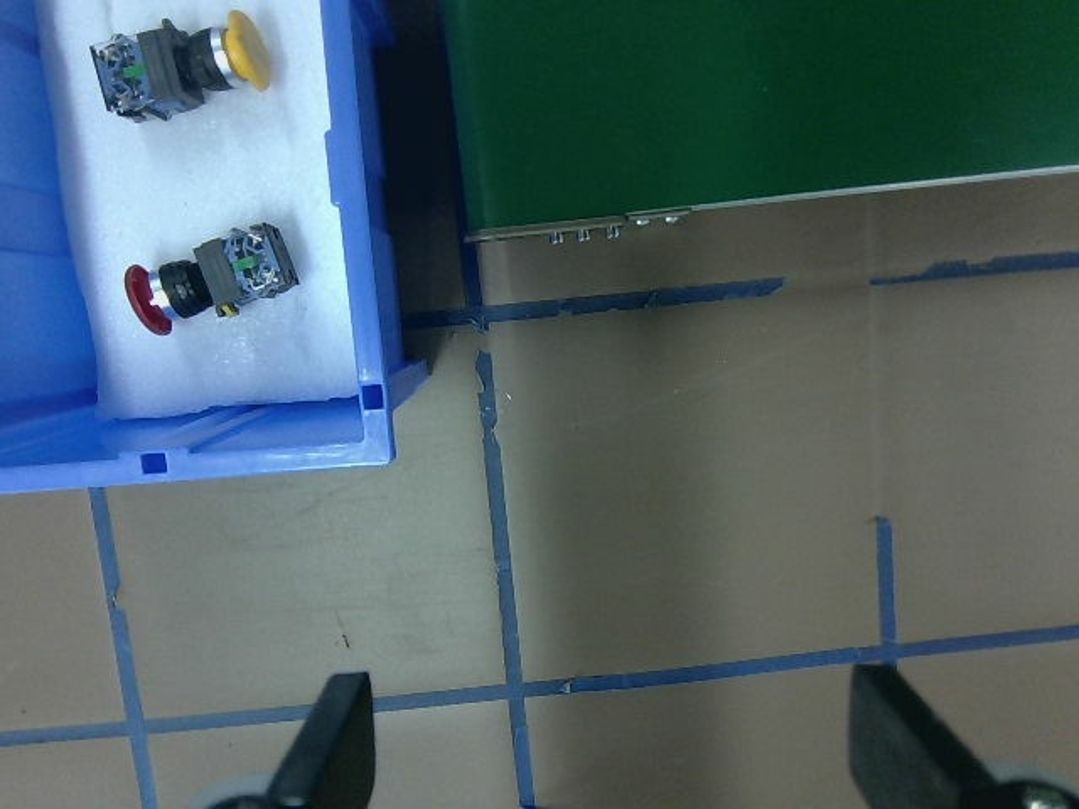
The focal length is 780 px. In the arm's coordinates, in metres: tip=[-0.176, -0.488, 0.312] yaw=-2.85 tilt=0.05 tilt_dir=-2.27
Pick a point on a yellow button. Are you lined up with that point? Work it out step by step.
Yellow button: pixel (182, 58)
Where the gripper would land: (549, 456)
Offset right in the image ≈ -0.182 m
Offset up in the image ≈ 0.215 m
Image right, in the arm's axes = (cos(yaw), sin(yaw)) = (cos(-2.85), sin(-2.85)) = (-0.958, -0.287)
Image up, in the arm's axes = (-sin(yaw), cos(yaw)) = (0.287, -0.958)
Move = offset right · image right + offset up · image up = -0.182 · (-0.958, -0.287) + 0.215 · (0.287, -0.958) = (0.236, -0.154) m
New position = tip + move = (-0.176, -0.488) + (0.236, -0.154) = (0.060, -0.642) m
Distance to move = √(0.236² + (-0.154)²) = 0.282 m
Lined up (within 0.02 m)? 0.282 ≥ 0.02, so no
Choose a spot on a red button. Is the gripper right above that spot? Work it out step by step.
Red button: pixel (211, 280)
Where the gripper would land: (549, 456)
Offset right in the image ≈ -0.173 m
Offset up in the image ≈ 0.105 m
Image right, in the arm's axes = (cos(yaw), sin(yaw)) = (cos(-2.85), sin(-2.85)) = (-0.958, -0.287)
Image up, in the arm's axes = (-sin(yaw), cos(yaw)) = (0.287, -0.958)
Move = offset right · image right + offset up · image up = -0.173 · (-0.958, -0.287) + 0.105 · (0.287, -0.958) = (0.196, -0.051) m
New position = tip + move = (-0.176, -0.488) + (0.196, -0.051) = (0.020, -0.539) m
Distance to move = √(0.196² + (-0.051)²) = 0.203 m
Lined up (within 0.02 m)? 0.203 ≥ 0.02, so no
